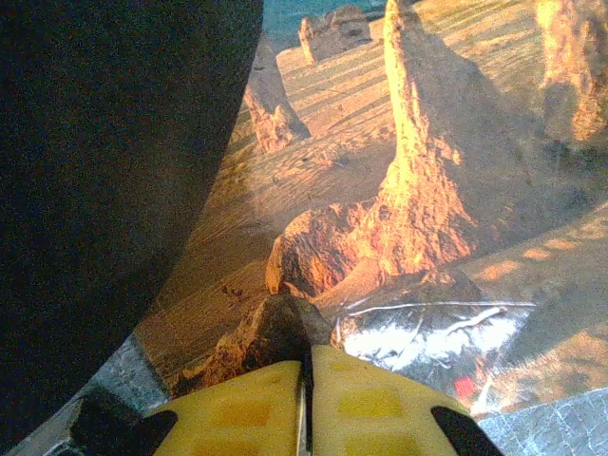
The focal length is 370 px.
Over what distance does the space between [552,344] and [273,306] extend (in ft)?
0.303

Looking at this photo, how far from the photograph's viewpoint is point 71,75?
2.68 inches

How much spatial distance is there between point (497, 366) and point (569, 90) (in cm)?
8.2

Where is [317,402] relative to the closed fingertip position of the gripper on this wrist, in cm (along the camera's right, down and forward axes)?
(0.2, -0.3, -2.6)

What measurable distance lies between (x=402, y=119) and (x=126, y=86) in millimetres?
60

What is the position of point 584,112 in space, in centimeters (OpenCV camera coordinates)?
(8.2, -3.3, 10.6)

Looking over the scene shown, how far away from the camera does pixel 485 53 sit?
0.093 m

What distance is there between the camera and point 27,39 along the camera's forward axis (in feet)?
0.220

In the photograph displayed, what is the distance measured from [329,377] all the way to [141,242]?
1.86 inches

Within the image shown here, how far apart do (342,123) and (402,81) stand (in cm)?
1.8

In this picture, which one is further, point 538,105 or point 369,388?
point 538,105

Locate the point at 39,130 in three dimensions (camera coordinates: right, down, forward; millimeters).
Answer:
(-48, -18, 68)

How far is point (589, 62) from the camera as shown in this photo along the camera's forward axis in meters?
0.103

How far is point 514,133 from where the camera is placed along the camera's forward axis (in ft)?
0.348

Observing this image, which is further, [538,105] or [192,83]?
[538,105]

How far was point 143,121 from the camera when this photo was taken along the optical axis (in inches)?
2.88

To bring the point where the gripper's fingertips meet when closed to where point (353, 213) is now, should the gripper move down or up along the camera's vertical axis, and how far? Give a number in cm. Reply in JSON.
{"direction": "up", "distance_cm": 3.8}

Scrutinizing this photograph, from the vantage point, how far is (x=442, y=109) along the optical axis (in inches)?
3.60

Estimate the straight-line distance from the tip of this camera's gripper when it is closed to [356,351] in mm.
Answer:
14

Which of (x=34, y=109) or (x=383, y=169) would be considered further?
(x=383, y=169)

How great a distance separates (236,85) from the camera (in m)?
0.078

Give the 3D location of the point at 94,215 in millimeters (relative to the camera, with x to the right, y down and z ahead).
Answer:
(-40, -3, 73)

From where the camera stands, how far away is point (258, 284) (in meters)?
0.087

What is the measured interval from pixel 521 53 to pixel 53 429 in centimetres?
14.3

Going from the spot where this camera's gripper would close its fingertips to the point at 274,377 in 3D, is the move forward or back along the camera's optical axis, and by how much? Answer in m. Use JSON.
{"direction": "back", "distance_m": 0.018}
